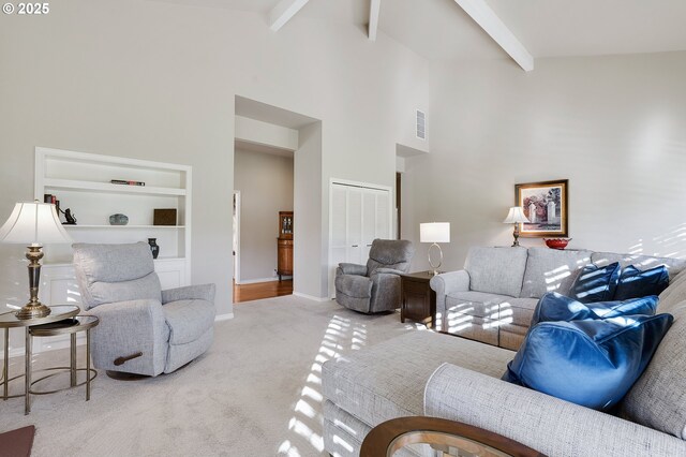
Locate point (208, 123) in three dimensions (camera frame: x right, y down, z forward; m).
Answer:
(-1.61, -1.25, 4.07)

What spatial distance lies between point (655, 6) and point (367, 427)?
5332 millimetres

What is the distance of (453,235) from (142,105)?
5494mm

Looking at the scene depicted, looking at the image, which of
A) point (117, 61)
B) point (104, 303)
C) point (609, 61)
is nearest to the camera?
point (104, 303)

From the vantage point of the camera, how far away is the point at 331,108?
5.35m

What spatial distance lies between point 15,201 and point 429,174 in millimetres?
6327

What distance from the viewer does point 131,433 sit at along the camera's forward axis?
179cm

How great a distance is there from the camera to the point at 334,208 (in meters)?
5.41

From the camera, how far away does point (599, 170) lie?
201 inches

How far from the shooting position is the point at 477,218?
637 centimetres

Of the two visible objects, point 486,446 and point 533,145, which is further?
point 533,145

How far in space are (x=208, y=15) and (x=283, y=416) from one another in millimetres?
4371

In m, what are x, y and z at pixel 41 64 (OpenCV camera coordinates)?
(-2.74, -1.49, 3.08)

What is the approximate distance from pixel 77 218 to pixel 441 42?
618 cm

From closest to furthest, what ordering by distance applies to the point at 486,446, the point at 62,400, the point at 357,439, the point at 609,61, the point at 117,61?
the point at 486,446
the point at 357,439
the point at 62,400
the point at 117,61
the point at 609,61

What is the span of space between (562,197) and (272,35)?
5.01 meters

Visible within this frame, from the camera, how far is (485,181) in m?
6.31

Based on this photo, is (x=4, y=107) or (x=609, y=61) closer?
(x=4, y=107)

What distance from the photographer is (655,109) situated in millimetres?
4730

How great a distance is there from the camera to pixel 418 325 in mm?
3887

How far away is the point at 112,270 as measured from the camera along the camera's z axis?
274 centimetres

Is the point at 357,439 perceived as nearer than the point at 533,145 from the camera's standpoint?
Yes

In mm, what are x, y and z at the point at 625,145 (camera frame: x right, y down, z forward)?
(4100, -1206, 4922)
